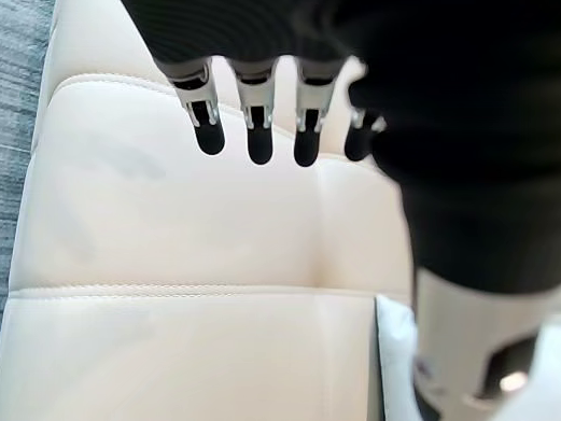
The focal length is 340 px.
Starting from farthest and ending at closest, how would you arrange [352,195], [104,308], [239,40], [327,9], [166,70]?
[352,195] → [104,308] → [166,70] → [239,40] → [327,9]

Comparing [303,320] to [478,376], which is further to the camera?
[303,320]

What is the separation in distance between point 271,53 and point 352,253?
0.354 meters

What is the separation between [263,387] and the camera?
1.024ft

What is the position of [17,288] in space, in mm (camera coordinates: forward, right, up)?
(268, -192, -57)

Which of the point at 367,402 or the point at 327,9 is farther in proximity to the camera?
the point at 367,402

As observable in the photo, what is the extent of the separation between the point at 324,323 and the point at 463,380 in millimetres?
323

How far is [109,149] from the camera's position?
0.931ft

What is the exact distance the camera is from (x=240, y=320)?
1.007ft

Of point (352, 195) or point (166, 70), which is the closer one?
point (166, 70)

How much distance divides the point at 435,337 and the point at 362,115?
0.266ft

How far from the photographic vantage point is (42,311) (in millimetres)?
256

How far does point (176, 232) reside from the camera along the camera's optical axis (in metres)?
0.287

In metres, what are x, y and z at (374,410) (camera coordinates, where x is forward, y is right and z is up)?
(0.405, 0.116, -0.247)

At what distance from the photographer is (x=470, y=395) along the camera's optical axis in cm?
6.3

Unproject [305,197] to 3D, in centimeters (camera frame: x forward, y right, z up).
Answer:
(37.7, 2.8, 1.4)

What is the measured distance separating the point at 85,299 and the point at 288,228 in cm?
18.3

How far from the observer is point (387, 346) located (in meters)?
0.424

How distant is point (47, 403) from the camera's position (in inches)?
9.55

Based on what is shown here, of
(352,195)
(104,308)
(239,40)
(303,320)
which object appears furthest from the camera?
(352,195)

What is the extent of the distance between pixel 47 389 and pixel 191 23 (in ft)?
0.886

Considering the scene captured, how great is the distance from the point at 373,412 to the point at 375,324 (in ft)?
0.337

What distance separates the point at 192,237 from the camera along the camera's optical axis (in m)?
0.293
